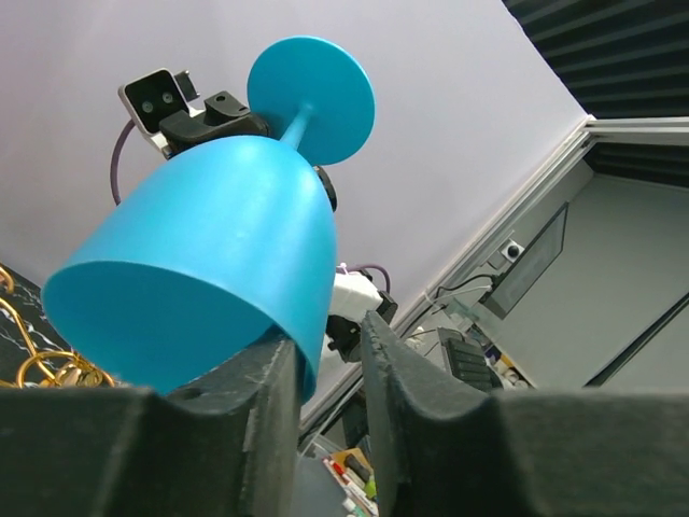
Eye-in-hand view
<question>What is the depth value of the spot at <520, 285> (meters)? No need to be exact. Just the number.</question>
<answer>0.86</answer>
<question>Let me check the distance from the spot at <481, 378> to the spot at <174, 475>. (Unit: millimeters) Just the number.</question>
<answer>989</answer>
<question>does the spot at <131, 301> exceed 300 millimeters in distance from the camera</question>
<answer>No</answer>
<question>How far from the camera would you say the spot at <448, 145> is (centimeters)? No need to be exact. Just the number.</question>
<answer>82</answer>
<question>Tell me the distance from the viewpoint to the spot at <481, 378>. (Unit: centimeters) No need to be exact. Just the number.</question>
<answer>94</answer>
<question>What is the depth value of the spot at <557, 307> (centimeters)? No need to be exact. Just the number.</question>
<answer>322</answer>
